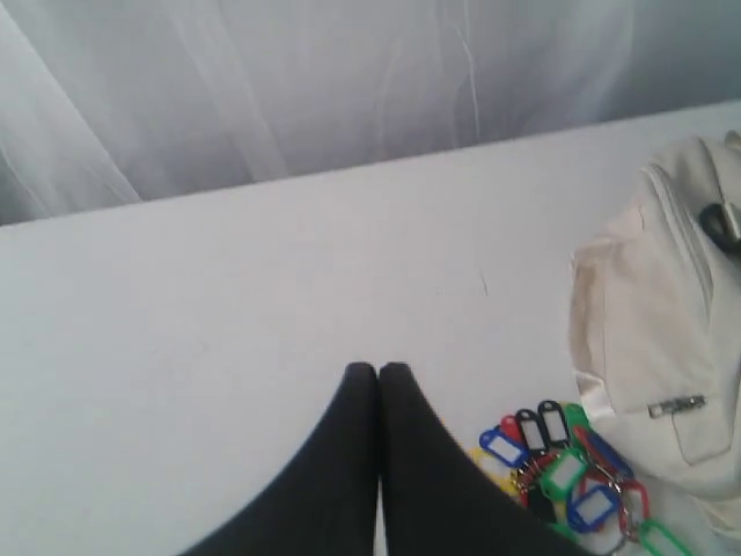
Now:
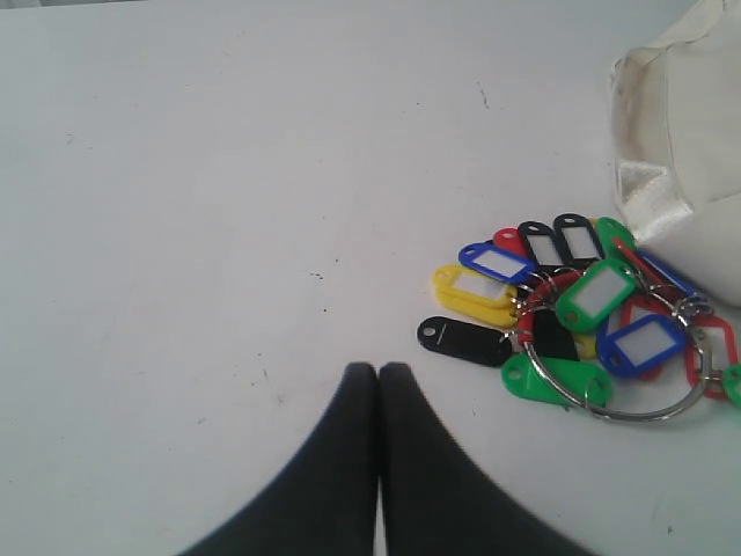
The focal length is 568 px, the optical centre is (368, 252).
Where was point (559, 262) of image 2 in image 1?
[542, 445]
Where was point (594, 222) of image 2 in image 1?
[564, 408]
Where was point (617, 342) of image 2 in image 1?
[577, 508]
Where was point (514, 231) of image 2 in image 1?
[513, 417]
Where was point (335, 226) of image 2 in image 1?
hidden
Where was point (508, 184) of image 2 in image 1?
[506, 371]
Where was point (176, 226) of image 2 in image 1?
[294, 428]
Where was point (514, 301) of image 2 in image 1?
[516, 483]
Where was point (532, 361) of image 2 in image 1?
hidden
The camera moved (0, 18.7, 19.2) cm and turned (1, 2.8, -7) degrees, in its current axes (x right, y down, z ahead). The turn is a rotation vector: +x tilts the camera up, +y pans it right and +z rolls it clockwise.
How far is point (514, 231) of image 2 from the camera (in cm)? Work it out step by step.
Match in image 1: (513, 417)
Lens distortion: small
Without the rotation = (513, 417) rotated by (-1, -2.8, 7) degrees = (463, 441)
Shift in y = 441 − 231 = 210 px
Pixels from centre = 441 − 252 = 189 px
Depth = (focal length × move down − pixels from centre × move ahead) / shift = (568 × 18.7 − 189 × 19.2) / 210 = (10621.6 − 3628.8) / 210 = 6992.8 / 210 = 33.3 cm
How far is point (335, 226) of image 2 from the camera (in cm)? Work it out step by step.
Match in image 1: hidden, so can't triangulate
Depth ≈ 35.4 cm
